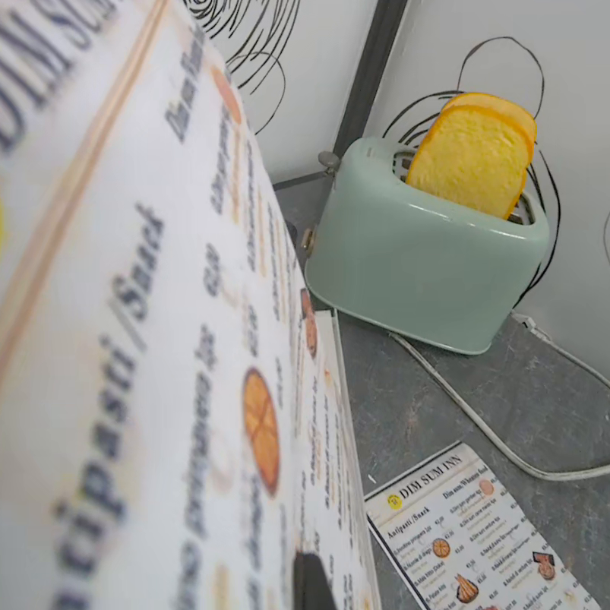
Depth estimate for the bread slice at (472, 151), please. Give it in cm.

48.9cm

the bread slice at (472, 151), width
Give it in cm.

10.2cm

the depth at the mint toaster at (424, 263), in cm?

51.9cm

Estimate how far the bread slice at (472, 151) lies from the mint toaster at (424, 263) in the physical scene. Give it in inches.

4.4in

